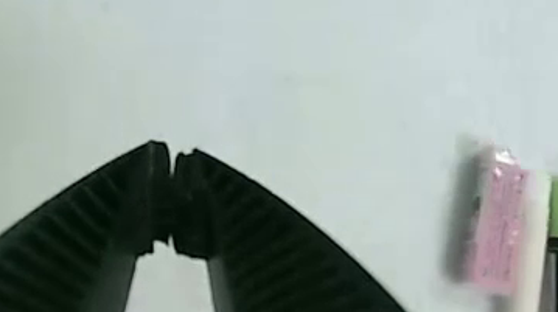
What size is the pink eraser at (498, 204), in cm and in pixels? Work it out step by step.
Actual size: about 6.2 cm
Edge pixels: (487, 292), (506, 150)
Apparent size = sqrt((506 - 487)^2 + (292 - 150)^2) = 143 px
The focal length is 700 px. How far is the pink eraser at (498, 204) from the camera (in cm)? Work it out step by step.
Distance from the camera = focal length * actual size / apparent size = 700 * 6.2 / 143 = 30.3 cm
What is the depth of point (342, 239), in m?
0.30
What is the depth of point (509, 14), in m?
0.34
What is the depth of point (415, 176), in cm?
31.2
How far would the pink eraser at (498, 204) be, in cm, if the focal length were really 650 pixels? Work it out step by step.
Distance from the camera = focal length * actual size / apparent size = 650 * 6.2 / 143 = 28.2 cm
